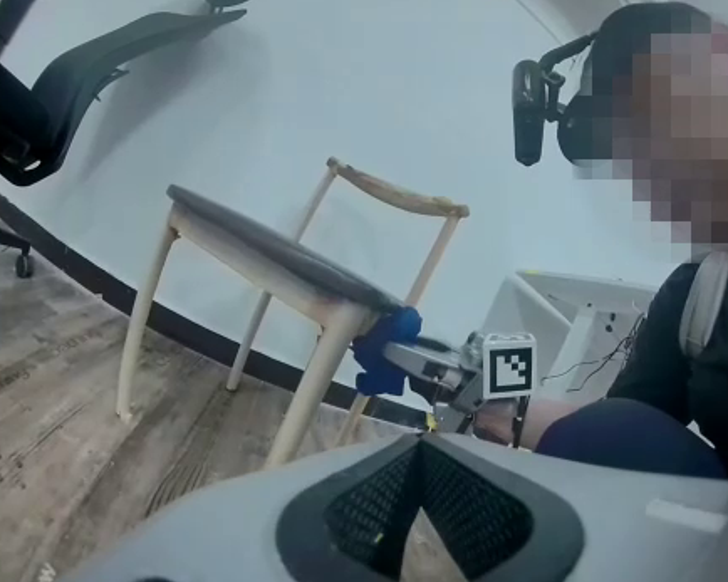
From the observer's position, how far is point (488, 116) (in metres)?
0.840

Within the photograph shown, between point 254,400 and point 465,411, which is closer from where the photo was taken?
point 465,411

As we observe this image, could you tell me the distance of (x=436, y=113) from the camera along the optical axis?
0.807m

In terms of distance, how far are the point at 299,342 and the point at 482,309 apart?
69.0 centimetres

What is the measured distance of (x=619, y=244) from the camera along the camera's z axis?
41.53 inches

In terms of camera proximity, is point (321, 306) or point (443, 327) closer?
point (321, 306)

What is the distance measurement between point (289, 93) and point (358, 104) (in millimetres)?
225

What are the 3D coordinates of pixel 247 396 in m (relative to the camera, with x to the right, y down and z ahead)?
(-0.336, 0.289, 0.662)

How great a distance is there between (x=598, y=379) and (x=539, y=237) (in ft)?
2.115

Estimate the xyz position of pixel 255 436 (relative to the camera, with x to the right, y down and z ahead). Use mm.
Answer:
(-262, 331, 524)

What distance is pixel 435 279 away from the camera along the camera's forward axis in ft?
2.863

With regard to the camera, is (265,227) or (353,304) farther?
(265,227)

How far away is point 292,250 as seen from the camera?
0.808 ft

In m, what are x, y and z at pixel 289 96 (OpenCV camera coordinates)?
(-0.257, -0.624, 0.721)

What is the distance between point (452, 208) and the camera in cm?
54.0

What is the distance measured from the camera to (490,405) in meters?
0.268

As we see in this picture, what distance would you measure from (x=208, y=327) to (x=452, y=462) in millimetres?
846

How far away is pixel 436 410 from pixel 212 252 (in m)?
0.349

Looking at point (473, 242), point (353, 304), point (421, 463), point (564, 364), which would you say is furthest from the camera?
point (473, 242)

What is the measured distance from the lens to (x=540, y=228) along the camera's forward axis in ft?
3.065

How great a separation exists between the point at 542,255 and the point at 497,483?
3.894 feet

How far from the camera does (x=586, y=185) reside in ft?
3.162

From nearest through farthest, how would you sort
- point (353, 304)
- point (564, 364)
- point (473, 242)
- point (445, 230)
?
point (353, 304) → point (445, 230) → point (564, 364) → point (473, 242)
